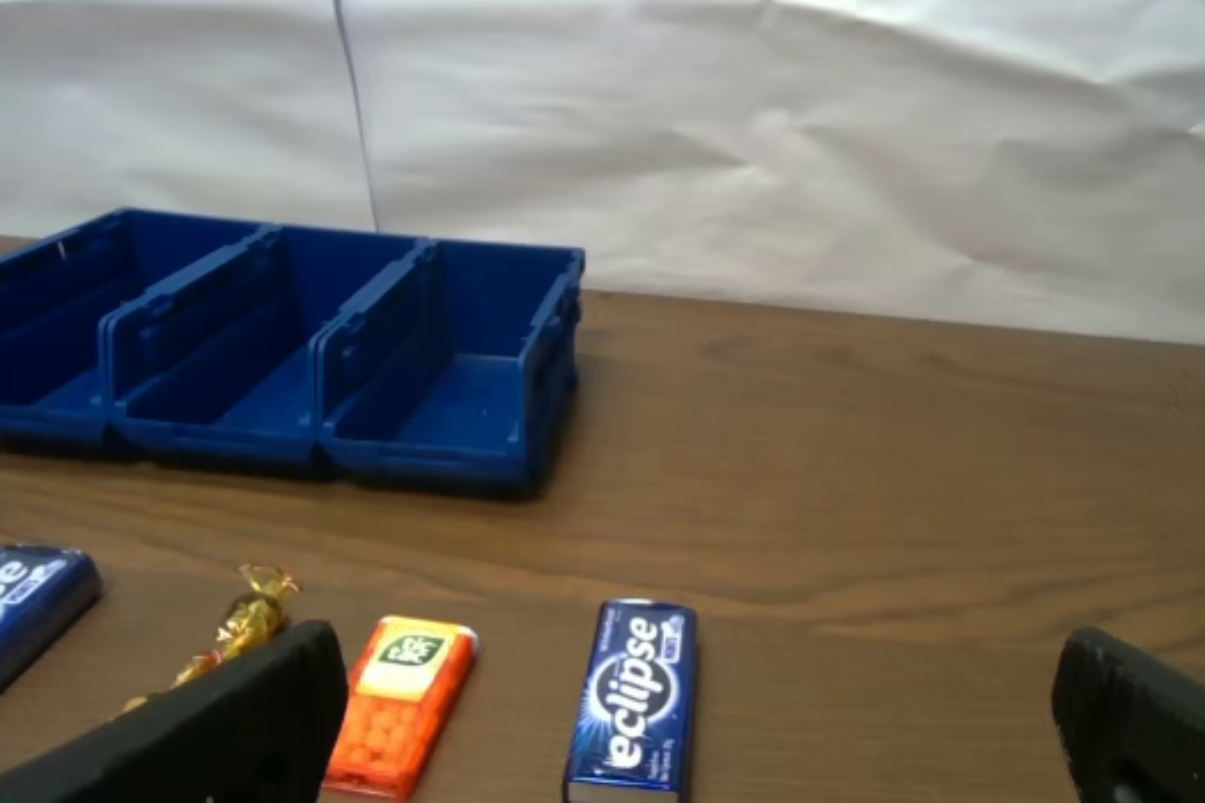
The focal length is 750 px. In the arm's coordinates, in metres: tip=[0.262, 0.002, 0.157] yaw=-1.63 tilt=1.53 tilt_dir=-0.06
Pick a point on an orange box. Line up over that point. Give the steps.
Orange box: pixel (411, 673)
Going straight down, the gripper lands: below the picture
Offset right in the picture ~ -0.098 m
Offset up in the picture ~ 0.109 m
Picture right, in the arm's axes = (cos(yaw), sin(yaw)) = (cos(-1.63), sin(-1.63)) = (-0.059, -0.998)
Picture up, in the arm's axes = (-sin(yaw), cos(yaw)) = (0.998, -0.059)
Move = offset right * picture right + offset up * picture up = -0.098 * (-0.059, -0.998) + 0.109 * (0.998, -0.059) = (0.115, 0.091) m
New position = tip + move = (0.262, 0.002) + (0.115, 0.091) = (0.377, 0.093) m
Distance to move = sqrt(0.115**2 + 0.091**2) = 0.147 m
Lined up before the move (within 0.02 m)? 0.147 >= 0.02, so no
